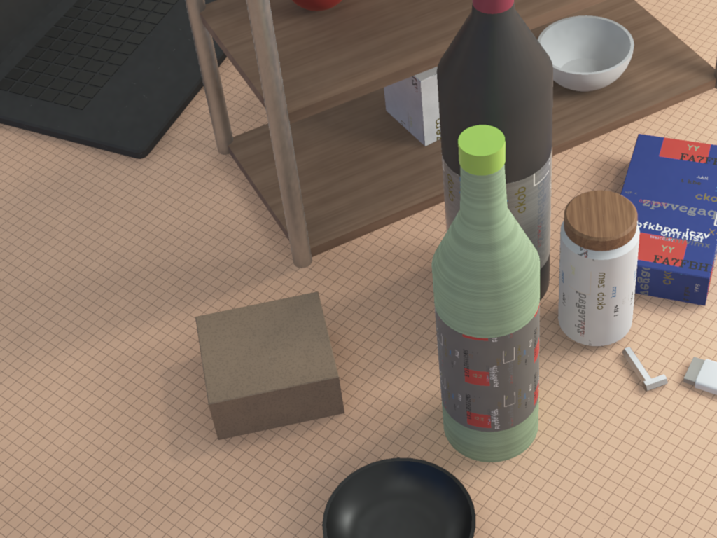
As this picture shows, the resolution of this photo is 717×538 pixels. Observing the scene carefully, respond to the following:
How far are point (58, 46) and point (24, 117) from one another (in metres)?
0.117

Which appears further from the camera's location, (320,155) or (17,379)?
(320,155)

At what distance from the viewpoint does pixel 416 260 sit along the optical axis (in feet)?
4.009

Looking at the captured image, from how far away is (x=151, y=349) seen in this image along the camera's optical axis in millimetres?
1177

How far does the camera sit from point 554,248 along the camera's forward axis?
1.217 m

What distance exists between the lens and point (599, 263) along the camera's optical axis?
41.56 inches

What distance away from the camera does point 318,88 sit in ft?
3.717

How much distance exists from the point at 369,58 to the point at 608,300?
0.943 feet

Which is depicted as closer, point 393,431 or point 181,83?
point 393,431

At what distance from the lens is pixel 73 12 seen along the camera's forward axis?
151.4 cm

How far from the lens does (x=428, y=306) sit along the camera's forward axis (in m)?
1.183

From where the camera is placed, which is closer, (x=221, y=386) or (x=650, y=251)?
(x=221, y=386)

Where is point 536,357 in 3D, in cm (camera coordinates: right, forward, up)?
(13.2, 100.7, -6.6)

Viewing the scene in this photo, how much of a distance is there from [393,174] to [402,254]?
0.317ft

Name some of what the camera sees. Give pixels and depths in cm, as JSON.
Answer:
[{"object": "plug", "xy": [702, 375], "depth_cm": 109.4}, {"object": "bowl", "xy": [587, 51], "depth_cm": 137.3}]

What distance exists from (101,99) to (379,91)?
0.288m

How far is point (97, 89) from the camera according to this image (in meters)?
1.415

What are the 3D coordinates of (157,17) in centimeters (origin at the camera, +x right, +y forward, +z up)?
(-22.0, 149.3, 27.6)
